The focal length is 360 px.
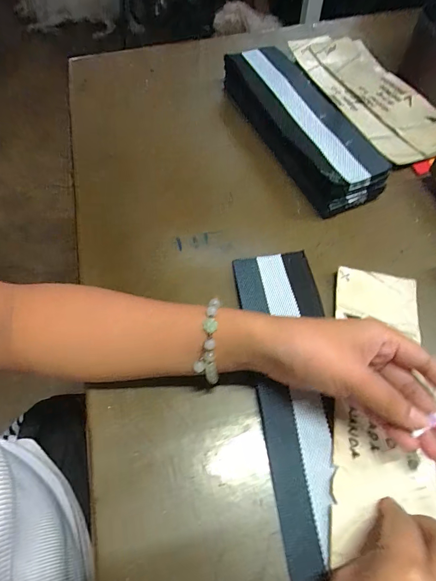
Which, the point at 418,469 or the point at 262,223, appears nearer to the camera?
the point at 418,469

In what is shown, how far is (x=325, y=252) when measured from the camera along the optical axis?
36.8 centimetres

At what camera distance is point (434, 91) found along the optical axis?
0.475 metres

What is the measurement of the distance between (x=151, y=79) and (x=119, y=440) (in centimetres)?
50.5

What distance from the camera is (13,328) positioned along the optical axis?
25.0 cm

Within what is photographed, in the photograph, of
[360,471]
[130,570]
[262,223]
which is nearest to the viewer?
[130,570]

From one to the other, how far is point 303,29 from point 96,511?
0.724 meters

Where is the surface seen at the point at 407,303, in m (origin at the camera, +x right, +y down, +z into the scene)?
(0.178, 0.012, 0.335)

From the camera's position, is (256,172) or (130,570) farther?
(256,172)

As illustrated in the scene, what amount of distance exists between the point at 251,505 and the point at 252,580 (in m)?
0.042

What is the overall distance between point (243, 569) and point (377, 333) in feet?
0.597

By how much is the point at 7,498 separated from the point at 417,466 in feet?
0.910

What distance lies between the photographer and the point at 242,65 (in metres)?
0.474

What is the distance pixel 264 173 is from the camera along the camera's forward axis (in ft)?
1.383

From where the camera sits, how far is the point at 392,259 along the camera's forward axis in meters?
0.366

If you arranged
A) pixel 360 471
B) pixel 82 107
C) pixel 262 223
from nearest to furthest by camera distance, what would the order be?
pixel 360 471, pixel 262 223, pixel 82 107

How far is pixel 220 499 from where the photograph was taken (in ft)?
0.854

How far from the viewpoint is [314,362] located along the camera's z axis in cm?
22.9

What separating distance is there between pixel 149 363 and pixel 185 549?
0.129 meters

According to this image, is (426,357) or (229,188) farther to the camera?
(229,188)

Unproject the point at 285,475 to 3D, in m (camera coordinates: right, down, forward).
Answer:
(0.050, 0.136, 0.263)

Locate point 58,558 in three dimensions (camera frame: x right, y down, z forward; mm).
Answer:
(-126, 213, 283)

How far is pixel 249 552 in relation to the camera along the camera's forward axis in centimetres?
24.3
